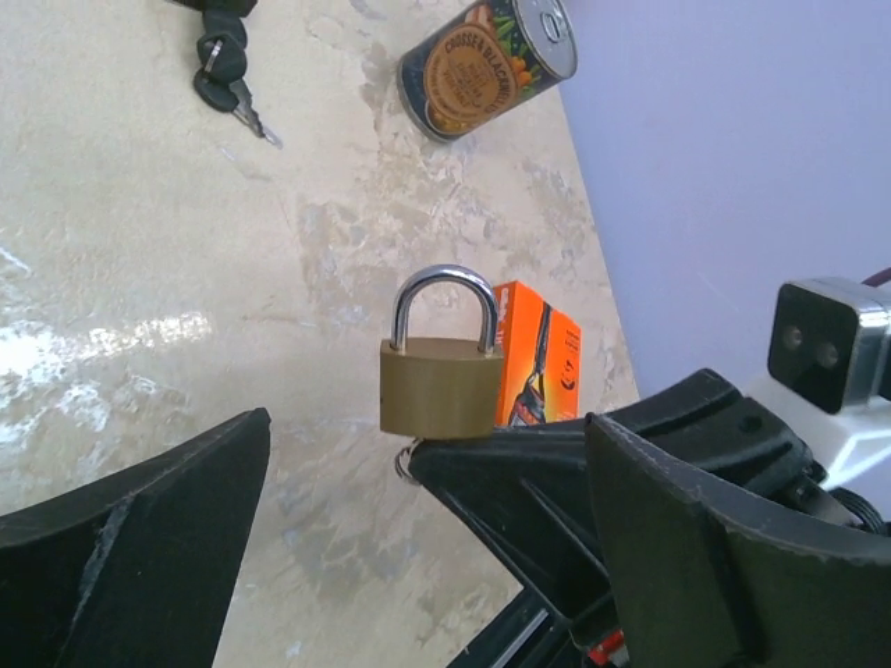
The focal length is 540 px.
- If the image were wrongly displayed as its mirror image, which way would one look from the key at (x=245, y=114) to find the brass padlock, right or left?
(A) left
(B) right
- A
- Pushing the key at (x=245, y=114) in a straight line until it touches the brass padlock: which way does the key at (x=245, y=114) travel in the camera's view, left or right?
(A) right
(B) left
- A
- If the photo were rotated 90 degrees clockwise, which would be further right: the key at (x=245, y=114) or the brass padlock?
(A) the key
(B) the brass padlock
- A
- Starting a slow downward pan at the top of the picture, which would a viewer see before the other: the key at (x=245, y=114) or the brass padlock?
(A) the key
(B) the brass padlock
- A
